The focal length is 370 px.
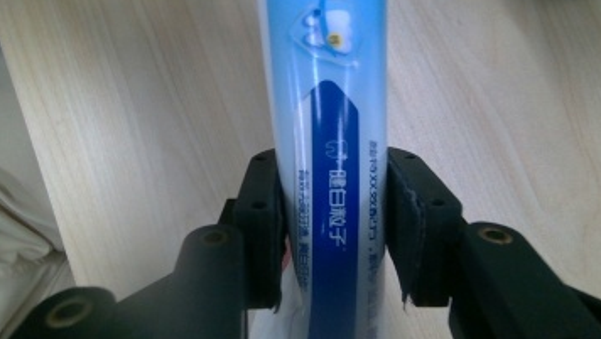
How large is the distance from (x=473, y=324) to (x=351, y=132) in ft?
0.137

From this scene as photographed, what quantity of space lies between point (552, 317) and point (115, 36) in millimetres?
217

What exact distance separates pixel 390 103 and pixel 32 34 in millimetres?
198

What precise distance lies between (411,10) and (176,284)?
6.83 inches

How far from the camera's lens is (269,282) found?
0.078 meters

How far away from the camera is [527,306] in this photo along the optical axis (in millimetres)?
54

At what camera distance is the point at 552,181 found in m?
0.173

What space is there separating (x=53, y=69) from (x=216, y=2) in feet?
0.319

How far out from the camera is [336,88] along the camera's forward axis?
7.2 cm

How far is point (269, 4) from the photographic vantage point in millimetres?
70

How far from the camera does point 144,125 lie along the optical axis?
192mm

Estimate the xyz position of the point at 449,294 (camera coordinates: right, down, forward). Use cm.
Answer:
(3.1, 2.6, 7.7)

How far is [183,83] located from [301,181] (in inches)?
5.36

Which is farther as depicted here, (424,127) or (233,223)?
(424,127)

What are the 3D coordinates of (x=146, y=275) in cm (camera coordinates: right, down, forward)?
(-8.0, 5.5, 19.0)

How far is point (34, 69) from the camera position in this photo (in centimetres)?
19.8

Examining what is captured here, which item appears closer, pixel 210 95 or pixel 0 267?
pixel 210 95

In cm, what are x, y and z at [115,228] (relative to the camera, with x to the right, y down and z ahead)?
(-9.7, 3.1, 19.2)

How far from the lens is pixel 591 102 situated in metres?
0.171

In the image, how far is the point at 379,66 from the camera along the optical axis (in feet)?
0.240

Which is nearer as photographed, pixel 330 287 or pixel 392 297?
pixel 330 287

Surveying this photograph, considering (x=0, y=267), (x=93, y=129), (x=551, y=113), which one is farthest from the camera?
(x=0, y=267)

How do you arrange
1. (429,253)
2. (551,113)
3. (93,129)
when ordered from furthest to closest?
(93,129) → (551,113) → (429,253)
